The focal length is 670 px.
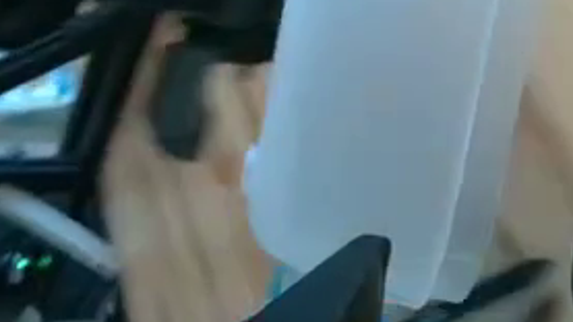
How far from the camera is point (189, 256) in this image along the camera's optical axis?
0.557 m

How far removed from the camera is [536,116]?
0.839 ft

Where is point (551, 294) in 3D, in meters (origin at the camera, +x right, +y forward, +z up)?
(0.103, 0.249, -0.052)

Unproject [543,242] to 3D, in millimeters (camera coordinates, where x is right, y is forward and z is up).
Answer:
(101, 253, -32)

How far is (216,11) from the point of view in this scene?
25.8 cm

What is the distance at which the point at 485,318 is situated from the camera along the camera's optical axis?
0.280 metres

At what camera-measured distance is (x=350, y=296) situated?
0.081m

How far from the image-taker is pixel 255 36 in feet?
0.862

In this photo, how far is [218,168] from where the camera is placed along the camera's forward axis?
50.5 centimetres

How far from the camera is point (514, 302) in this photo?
0.266 m

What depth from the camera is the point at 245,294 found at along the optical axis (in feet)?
1.541
